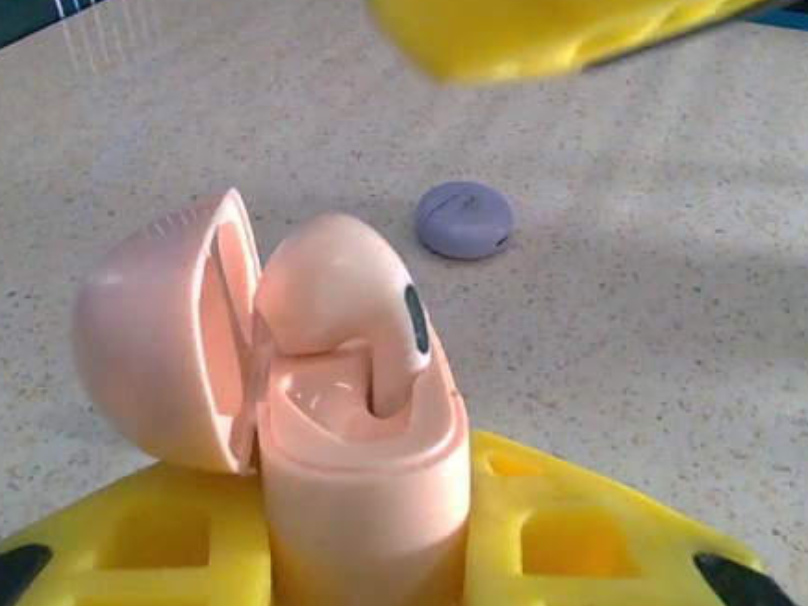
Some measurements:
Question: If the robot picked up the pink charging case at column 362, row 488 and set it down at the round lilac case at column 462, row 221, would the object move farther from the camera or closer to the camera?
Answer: Farther

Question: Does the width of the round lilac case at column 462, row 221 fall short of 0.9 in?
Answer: No

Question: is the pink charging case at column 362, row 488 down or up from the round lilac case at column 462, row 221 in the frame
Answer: Down

